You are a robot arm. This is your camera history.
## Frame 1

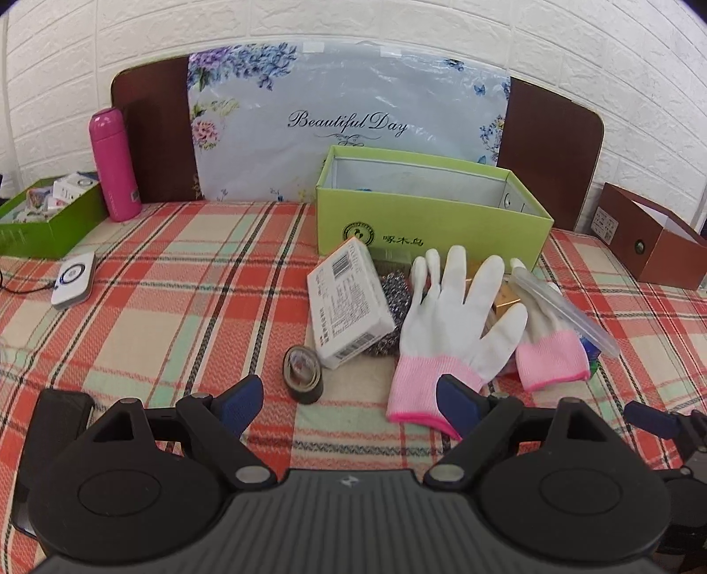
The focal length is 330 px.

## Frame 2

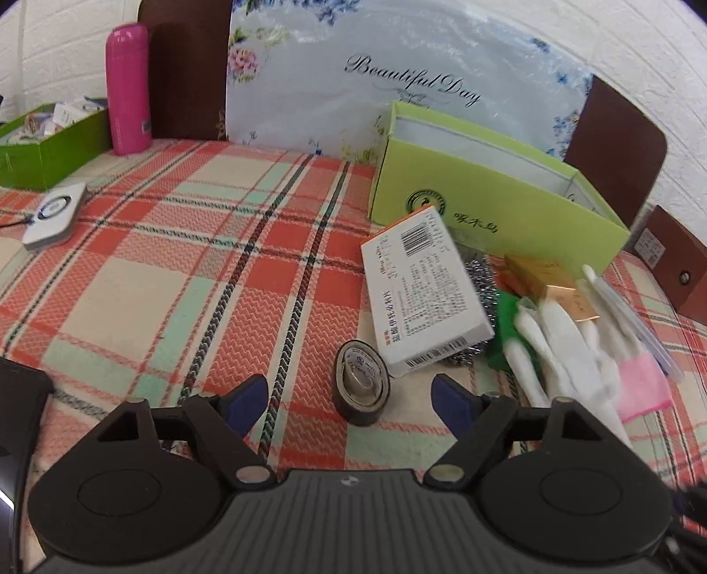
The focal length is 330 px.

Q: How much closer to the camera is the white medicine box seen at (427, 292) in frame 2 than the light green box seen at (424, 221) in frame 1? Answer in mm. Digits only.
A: 148
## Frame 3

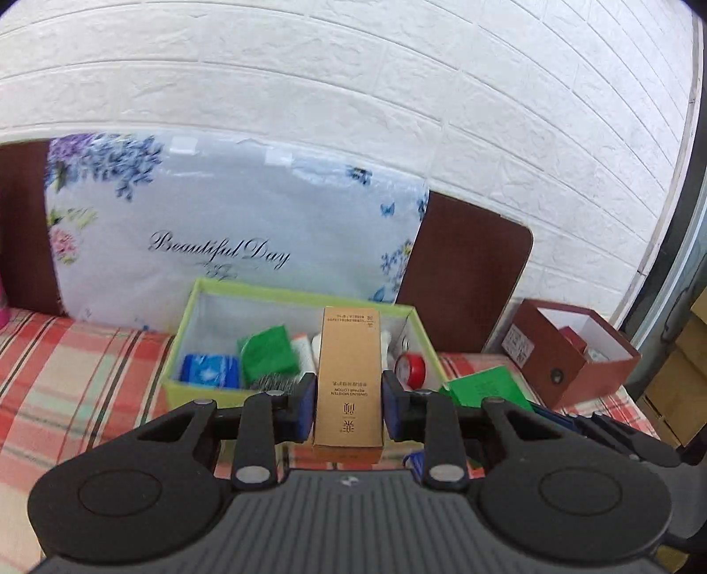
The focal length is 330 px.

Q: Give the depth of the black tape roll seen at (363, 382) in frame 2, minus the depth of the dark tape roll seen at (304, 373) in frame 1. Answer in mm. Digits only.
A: -74
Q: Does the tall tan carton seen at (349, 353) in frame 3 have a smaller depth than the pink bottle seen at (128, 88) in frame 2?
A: Yes.
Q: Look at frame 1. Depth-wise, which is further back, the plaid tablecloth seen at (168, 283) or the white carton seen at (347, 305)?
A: plaid tablecloth
